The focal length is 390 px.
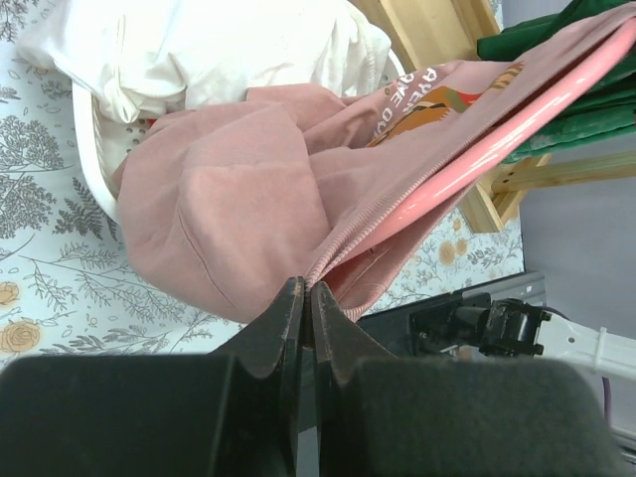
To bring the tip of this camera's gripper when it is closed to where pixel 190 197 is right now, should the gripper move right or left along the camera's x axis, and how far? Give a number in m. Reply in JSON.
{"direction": "left", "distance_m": 0.059}

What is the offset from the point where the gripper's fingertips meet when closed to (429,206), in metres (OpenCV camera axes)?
(0.048, -0.032, 0.004)

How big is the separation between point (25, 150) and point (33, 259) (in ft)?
0.317

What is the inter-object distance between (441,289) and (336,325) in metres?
0.578

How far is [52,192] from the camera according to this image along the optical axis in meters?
0.350

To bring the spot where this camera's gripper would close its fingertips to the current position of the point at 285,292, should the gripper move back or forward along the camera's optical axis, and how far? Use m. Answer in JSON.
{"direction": "back", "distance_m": 0.024}

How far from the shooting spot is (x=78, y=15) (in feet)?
0.926

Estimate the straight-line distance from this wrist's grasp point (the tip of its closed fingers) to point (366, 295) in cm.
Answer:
2.9

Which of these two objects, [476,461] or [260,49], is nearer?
[476,461]

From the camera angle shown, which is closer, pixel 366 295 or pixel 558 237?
pixel 366 295

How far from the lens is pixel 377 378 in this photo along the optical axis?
33 millimetres

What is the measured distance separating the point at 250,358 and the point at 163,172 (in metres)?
0.229

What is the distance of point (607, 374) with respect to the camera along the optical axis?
0.457m

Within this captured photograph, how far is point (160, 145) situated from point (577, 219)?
76.0 centimetres

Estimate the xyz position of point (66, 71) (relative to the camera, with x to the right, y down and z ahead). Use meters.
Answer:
(-0.175, -0.123, 0.276)

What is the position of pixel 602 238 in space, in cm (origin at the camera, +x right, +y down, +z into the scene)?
(53.2, -0.6, 70.0)

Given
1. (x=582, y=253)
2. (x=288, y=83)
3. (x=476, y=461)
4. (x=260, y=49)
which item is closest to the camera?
(x=476, y=461)

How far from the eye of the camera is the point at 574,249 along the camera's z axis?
2.430ft

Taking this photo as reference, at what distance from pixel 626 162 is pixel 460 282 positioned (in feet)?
0.946

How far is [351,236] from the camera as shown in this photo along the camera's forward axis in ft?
0.475

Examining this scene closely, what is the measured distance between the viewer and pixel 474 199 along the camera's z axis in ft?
2.058

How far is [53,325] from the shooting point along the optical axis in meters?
0.348

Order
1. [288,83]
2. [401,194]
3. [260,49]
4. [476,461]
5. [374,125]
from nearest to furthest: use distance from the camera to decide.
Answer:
[476,461], [401,194], [374,125], [260,49], [288,83]

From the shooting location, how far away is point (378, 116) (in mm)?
293

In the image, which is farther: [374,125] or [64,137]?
[64,137]

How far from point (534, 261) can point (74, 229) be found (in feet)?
2.703

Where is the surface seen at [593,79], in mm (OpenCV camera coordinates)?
(126, -72, 171)
